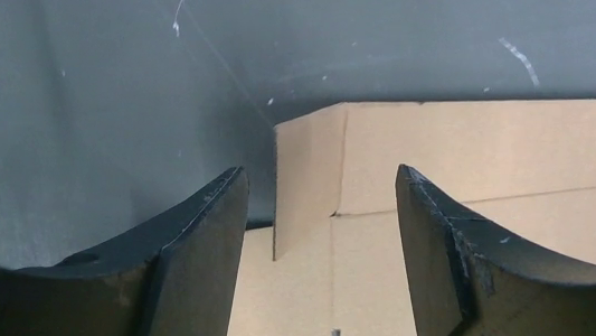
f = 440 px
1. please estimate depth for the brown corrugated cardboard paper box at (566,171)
280 mm
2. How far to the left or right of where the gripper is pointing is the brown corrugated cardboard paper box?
159 mm to the right
